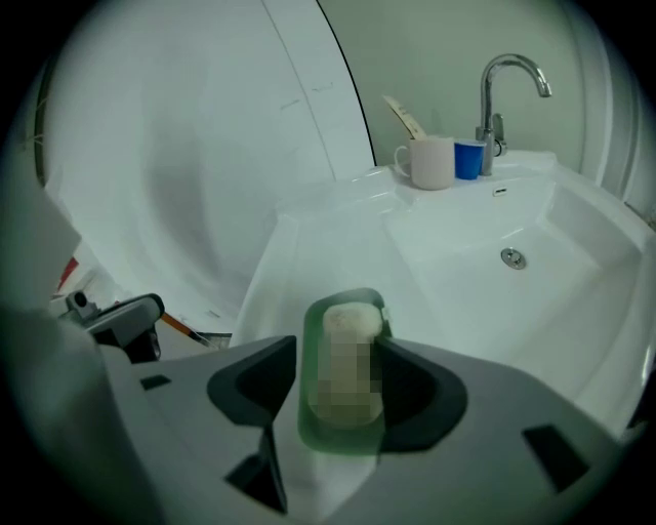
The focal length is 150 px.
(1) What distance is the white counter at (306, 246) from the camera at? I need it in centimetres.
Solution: 26.3 cm.
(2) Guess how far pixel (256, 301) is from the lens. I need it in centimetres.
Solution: 18.4 cm.
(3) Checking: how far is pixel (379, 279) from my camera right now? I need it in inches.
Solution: 6.9 in.
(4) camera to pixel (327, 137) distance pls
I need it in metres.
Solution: 0.273 m.
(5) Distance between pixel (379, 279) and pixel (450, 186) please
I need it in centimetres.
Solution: 25.3 cm.
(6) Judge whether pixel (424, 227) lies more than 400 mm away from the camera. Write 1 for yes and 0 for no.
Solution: 0
